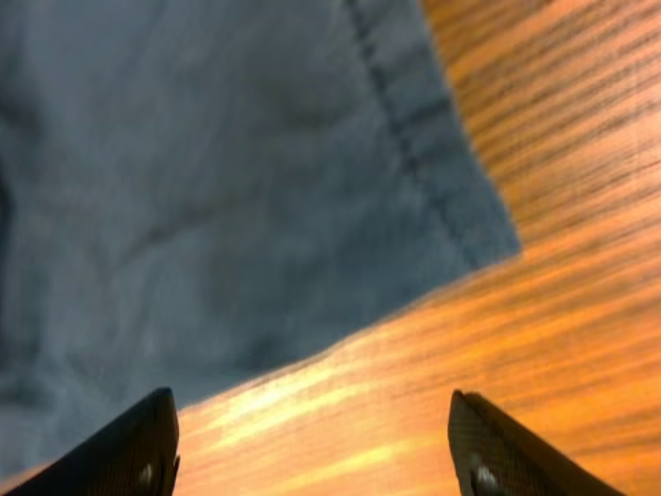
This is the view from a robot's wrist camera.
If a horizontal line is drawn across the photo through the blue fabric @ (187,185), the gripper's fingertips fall below it.
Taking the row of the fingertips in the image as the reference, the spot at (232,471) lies below it.
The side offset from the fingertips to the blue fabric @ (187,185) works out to 1.4 inches left.
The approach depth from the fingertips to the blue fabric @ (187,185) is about 1.6 inches.
